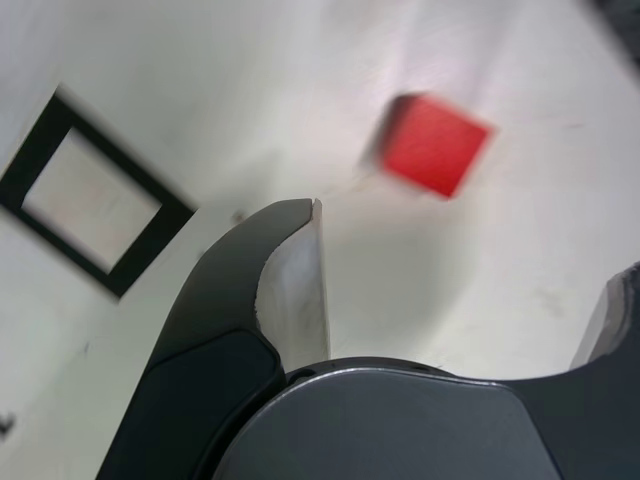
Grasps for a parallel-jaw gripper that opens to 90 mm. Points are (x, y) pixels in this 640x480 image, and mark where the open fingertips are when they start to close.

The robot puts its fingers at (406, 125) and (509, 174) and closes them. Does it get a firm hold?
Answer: No

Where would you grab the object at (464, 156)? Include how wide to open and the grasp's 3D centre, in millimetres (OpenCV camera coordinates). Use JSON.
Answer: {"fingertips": [[373, 117], [476, 168]], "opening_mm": 65, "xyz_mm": [61, -54, 218]}

